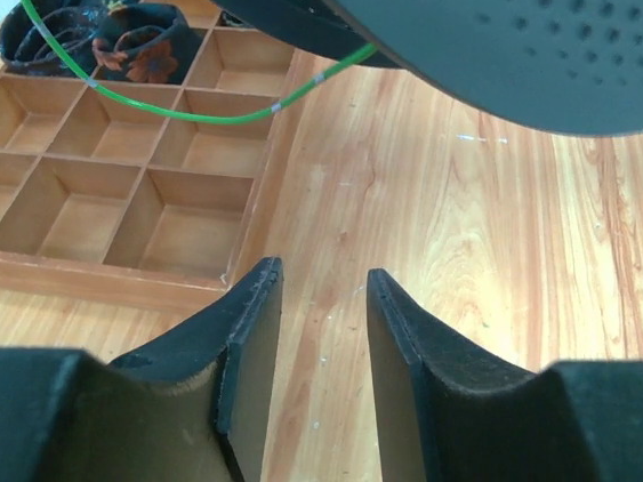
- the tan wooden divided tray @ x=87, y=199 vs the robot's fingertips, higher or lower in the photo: higher
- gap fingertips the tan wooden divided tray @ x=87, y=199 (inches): 12
